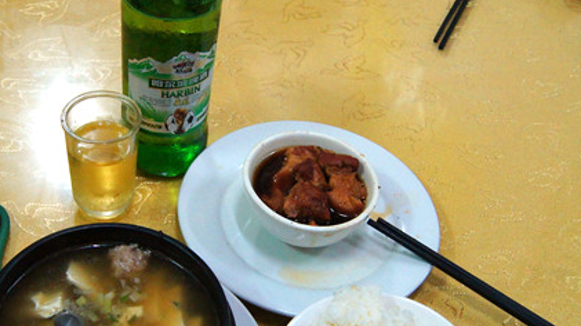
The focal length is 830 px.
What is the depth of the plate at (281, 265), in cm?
66.9
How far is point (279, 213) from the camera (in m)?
0.629
